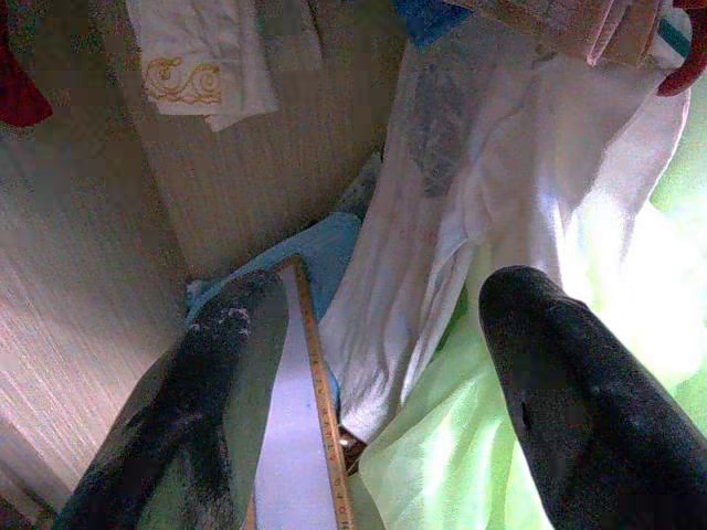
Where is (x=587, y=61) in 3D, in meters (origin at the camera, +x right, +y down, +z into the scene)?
(0.071, -0.063, 0.139)

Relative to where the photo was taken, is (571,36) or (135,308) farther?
(135,308)

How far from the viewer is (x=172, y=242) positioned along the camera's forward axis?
1.957 feet

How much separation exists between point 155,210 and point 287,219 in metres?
0.167

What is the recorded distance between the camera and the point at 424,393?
35.0cm

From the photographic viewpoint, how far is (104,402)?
41.5cm

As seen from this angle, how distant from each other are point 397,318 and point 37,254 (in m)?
0.301

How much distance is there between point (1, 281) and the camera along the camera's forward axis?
31.4 cm

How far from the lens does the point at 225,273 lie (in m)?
0.665

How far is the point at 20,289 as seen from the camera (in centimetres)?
33.0

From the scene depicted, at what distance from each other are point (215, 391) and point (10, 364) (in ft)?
1.138

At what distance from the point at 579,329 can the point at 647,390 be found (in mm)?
13

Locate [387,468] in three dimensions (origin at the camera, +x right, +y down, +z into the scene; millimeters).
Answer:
(22, 152, 333)

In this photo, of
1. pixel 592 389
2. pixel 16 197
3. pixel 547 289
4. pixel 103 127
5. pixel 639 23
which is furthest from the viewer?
pixel 103 127

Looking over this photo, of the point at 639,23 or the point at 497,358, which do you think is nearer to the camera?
the point at 497,358

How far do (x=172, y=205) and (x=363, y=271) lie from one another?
11.29 inches

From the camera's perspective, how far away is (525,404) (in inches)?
3.25

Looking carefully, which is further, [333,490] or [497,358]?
[333,490]

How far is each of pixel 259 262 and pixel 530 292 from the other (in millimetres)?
563

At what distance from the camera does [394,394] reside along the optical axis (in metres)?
0.405

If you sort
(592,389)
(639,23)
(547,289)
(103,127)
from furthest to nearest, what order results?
(103,127) > (639,23) > (547,289) > (592,389)

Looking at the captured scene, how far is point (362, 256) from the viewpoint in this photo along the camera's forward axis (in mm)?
487

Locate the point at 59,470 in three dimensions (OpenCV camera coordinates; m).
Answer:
(-0.239, 0.166, 0.359)
